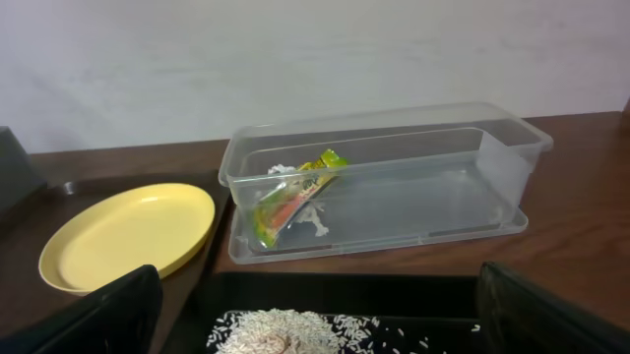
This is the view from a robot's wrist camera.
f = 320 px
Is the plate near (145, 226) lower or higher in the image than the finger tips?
In the image, the plate near (145, 226) appears higher than the finger tips.
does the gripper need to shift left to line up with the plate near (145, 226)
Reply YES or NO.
YES
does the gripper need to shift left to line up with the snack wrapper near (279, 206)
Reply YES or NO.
YES
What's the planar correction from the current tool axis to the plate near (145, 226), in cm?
To line the gripper up with the plate near (145, 226) in its own frame, it should move 21.1 centimeters to the left and 15.2 centimeters down.
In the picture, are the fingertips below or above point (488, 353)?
In the picture, the fingertips are above point (488, 353).
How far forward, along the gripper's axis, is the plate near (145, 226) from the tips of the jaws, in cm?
26.2 centimeters in the pointing direction.
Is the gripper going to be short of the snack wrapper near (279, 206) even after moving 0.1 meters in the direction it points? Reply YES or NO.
YES
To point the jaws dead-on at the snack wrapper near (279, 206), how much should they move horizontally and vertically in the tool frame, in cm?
The gripper should go 3.6 centimeters to the left and 9.8 centimeters down.
